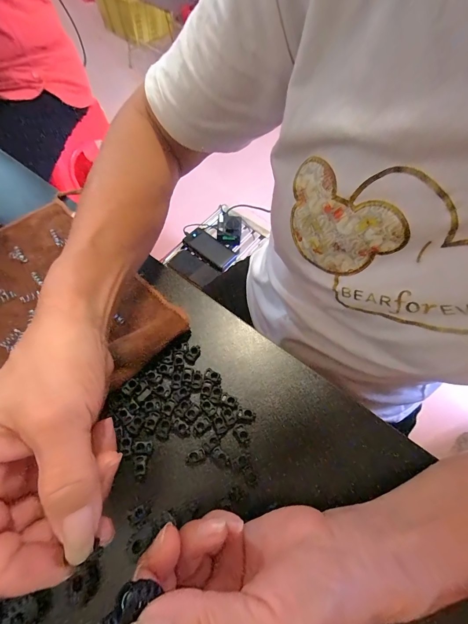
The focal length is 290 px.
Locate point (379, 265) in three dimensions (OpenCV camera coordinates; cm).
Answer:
(11.4, -3.6, 23.1)

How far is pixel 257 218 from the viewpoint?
2.993 feet

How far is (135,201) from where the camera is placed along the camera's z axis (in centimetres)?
25.1

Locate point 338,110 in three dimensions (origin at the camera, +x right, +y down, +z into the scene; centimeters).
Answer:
(6.9, -13.3, 19.5)

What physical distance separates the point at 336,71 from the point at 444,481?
27.9 cm

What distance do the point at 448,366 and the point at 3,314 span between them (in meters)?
0.389

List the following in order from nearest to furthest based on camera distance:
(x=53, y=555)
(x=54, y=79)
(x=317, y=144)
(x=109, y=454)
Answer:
(x=53, y=555) → (x=109, y=454) → (x=317, y=144) → (x=54, y=79)

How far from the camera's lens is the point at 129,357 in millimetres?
251

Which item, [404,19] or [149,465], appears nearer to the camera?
[404,19]

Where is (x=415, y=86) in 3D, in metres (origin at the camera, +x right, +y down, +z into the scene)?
(0.104, -0.129, 0.169)

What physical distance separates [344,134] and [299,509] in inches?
9.67

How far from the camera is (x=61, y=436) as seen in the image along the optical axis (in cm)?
12.8

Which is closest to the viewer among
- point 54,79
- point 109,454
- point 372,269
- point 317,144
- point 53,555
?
point 53,555

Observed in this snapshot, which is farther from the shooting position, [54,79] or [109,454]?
[54,79]

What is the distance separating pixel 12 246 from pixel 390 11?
0.363 m

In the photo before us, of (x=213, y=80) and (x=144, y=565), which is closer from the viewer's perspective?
(x=144, y=565)

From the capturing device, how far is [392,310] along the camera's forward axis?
9.28 inches

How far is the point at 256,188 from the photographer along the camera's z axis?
0.979 m

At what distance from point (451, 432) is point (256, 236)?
89.4 centimetres

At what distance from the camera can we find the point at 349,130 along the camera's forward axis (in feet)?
0.641

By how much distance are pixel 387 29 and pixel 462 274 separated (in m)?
0.154

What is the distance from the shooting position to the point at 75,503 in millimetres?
129

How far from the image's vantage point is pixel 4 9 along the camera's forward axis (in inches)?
25.14
